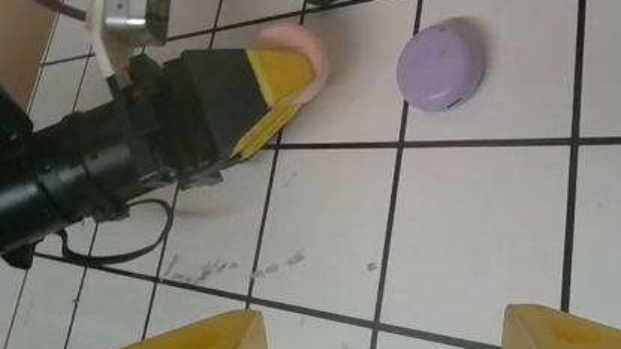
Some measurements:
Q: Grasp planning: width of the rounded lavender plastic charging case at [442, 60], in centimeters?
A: About 4.9 cm
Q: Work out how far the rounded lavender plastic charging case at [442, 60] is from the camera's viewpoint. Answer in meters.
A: About 0.316 m
